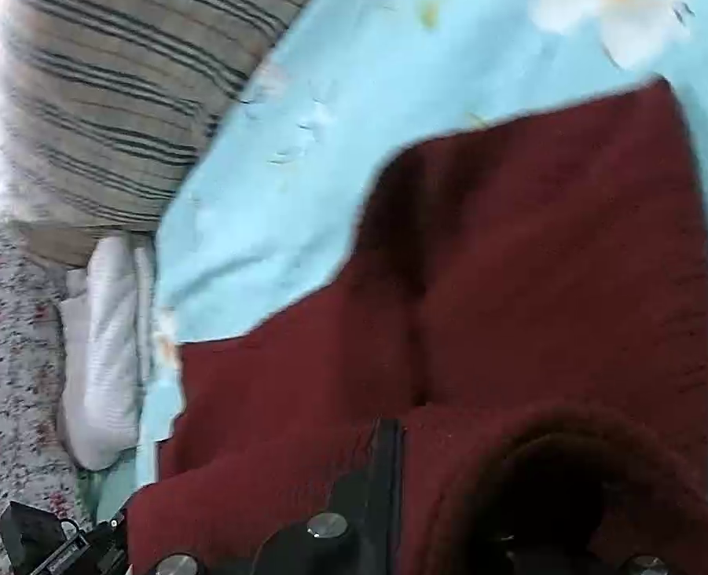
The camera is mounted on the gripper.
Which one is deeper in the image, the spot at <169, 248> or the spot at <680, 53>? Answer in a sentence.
Of the pair the spot at <680, 53> and the spot at <169, 248>, the one farther out is the spot at <169, 248>.

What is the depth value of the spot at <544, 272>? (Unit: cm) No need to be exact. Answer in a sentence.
As far as I can tell, the spot at <544, 272> is 15cm from the camera.

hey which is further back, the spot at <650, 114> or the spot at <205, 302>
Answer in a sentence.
Of the spot at <650, 114> and the spot at <205, 302>, the camera is farther from the spot at <205, 302>.

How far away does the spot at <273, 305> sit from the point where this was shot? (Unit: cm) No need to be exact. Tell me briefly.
The spot at <273, 305> sits 33cm from the camera.

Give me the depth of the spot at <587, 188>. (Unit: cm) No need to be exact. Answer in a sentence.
Seen from the camera, the spot at <587, 188> lies at a depth of 15cm.

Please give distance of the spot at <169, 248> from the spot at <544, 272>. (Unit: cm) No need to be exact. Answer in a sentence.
The spot at <544, 272> lies at a distance from the spot at <169, 248> of about 50cm.

